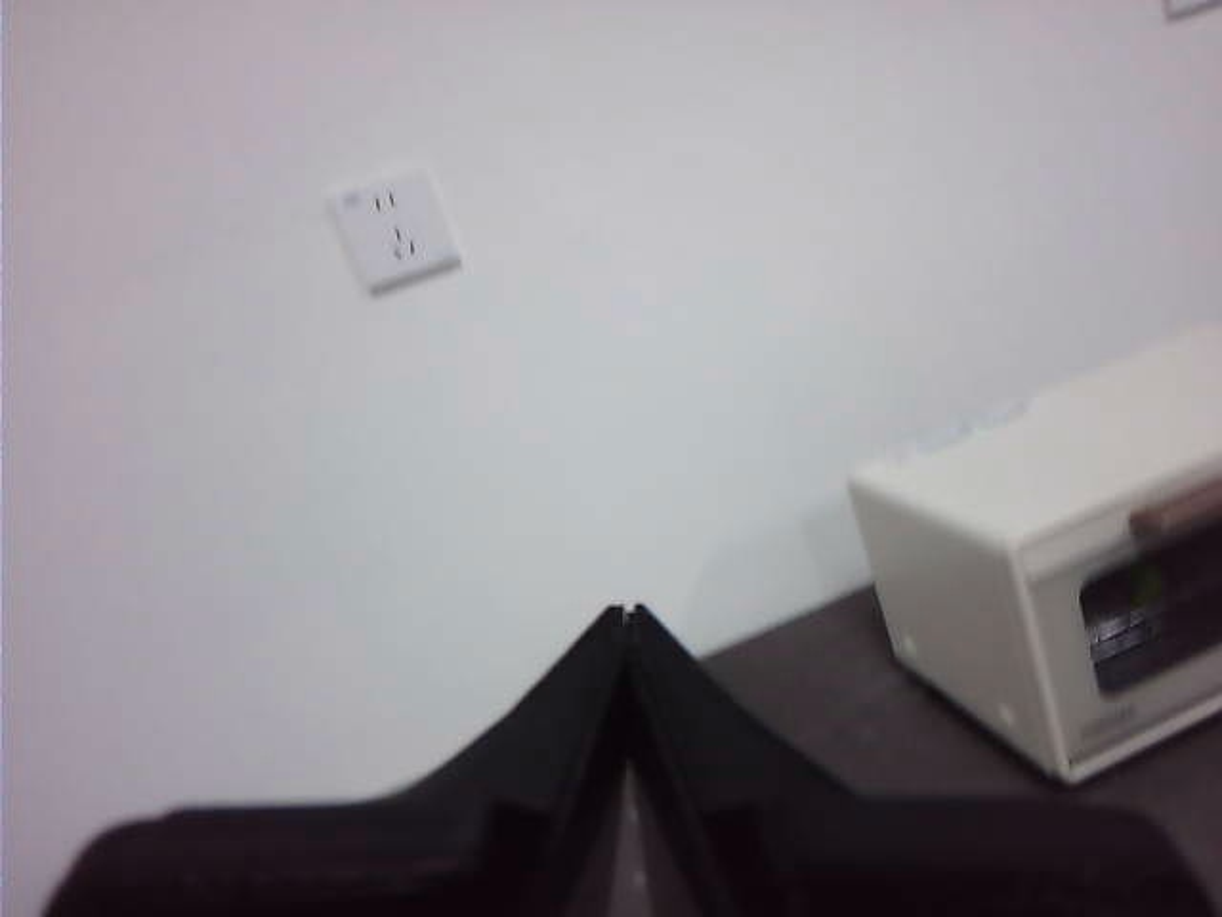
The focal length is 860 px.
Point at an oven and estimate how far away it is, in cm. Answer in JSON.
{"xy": [1041, 593], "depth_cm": 52.0}
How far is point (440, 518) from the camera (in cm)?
83.0
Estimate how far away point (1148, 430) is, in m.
0.59
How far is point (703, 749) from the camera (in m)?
0.09
